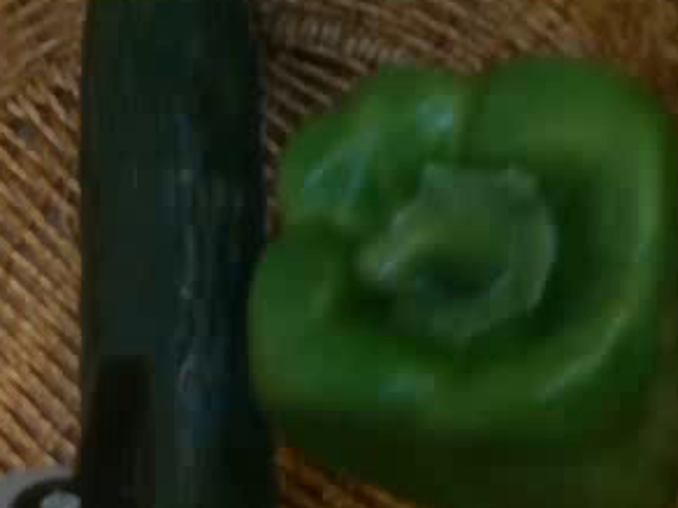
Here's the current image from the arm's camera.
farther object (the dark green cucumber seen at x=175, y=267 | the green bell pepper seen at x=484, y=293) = the dark green cucumber
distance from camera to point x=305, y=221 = 25 cm
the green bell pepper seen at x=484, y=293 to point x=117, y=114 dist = 9 cm
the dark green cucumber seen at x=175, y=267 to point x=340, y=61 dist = 7 cm
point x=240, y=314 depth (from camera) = 27 cm
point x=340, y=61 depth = 30 cm
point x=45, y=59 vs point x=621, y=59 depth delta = 5 cm
